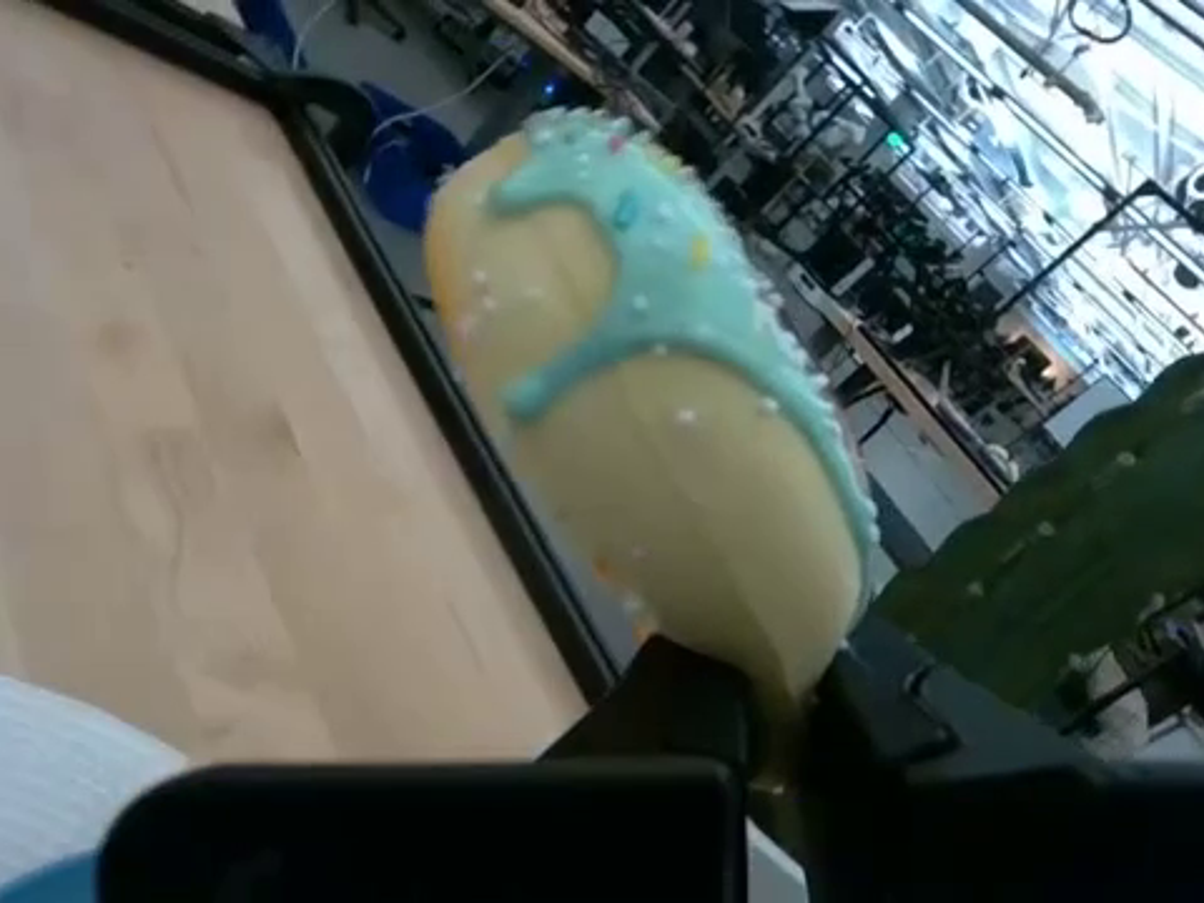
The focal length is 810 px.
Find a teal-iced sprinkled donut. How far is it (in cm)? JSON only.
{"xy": [648, 415], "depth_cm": 7.1}
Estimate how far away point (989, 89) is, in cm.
407.3
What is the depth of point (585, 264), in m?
0.07
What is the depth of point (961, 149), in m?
4.08
